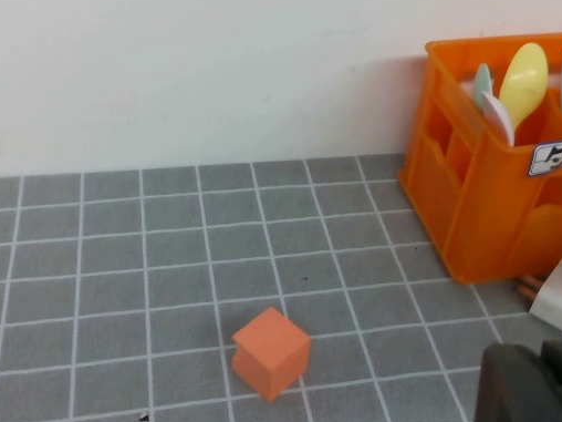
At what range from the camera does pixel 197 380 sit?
446mm

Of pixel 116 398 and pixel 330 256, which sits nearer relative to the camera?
pixel 116 398

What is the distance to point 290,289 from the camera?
0.511 meters

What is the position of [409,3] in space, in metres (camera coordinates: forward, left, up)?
(0.545, -0.103, 0.166)

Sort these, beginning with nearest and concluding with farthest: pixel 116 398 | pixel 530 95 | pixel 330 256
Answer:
pixel 116 398 → pixel 530 95 → pixel 330 256

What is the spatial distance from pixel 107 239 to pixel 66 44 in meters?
0.155

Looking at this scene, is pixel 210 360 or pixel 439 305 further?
pixel 439 305

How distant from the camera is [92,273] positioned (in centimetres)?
51.3

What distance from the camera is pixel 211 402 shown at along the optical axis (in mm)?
435

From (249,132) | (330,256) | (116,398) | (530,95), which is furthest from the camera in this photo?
(249,132)

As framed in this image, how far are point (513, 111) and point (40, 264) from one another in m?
0.376

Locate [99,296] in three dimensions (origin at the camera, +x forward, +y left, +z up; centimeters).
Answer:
(49.6, 13.6, -6.4)

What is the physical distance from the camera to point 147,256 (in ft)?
1.735

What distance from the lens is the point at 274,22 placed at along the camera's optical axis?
0.535m

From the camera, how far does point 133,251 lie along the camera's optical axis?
53.1 cm

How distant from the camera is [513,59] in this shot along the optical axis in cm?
50.7

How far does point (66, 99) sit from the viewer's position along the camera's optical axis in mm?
550

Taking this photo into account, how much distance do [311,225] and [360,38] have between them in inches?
6.30

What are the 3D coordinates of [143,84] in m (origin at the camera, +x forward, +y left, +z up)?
(0.553, 0.114, 0.104)

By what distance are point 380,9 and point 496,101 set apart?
0.156m

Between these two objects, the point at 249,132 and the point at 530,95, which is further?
the point at 249,132

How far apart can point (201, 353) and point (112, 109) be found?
0.228 metres

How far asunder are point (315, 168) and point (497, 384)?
526 millimetres
